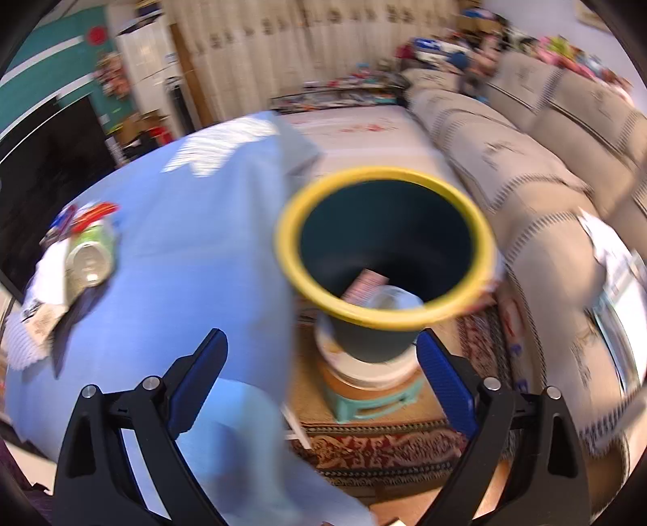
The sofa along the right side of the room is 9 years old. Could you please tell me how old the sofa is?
The sofa is 9 years old.
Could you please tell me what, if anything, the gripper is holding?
Nothing; the jaws look empty.
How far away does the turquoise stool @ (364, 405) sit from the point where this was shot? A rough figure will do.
The camera is 47 centimeters from the turquoise stool @ (364, 405).
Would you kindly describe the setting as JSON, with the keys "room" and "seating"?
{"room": "living room", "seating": "beige sofa"}
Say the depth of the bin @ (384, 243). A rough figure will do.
Roughly 40 centimeters.
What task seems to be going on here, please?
Possibly clearing rubbish off a table.
